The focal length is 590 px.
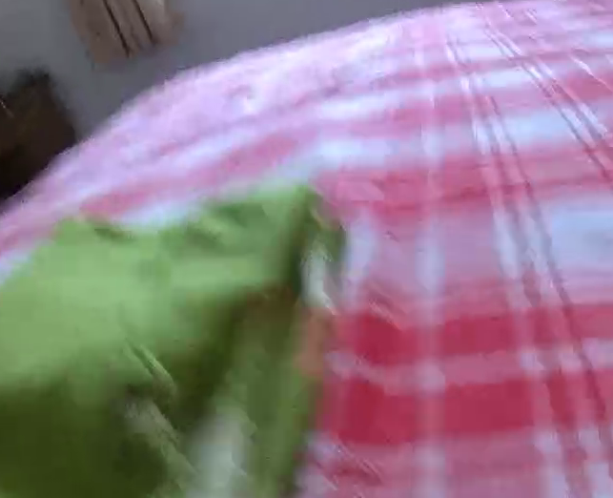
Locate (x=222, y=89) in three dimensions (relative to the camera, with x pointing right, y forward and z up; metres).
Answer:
(-0.144, 1.027, 0.293)

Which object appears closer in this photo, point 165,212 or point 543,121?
point 543,121

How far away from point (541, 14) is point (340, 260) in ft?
2.818

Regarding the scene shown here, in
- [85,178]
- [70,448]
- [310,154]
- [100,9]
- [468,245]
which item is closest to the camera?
[70,448]

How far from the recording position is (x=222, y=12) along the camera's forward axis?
2.090 m

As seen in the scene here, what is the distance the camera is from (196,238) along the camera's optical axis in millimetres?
312

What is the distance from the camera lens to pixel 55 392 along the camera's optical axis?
0.611 ft

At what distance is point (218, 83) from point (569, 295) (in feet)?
3.248

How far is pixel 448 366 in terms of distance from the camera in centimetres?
22.4

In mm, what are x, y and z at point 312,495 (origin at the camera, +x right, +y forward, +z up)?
(2, 181, -80)

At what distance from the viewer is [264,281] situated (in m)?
0.251

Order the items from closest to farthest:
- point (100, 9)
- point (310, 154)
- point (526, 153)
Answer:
point (526, 153), point (310, 154), point (100, 9)

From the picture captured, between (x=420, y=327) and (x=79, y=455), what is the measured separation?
14.9 centimetres

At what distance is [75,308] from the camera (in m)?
0.239

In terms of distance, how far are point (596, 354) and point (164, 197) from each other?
43.0 cm

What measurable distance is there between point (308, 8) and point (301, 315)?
200.3 centimetres

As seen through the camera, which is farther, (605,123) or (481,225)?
(605,123)

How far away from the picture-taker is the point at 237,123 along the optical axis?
71.5cm

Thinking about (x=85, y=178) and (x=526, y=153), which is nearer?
(x=526, y=153)

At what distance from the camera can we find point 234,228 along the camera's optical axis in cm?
30.7

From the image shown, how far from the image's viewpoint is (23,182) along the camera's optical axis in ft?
6.991

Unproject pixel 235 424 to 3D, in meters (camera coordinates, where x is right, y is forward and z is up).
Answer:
(-0.024, 0.190, -0.058)
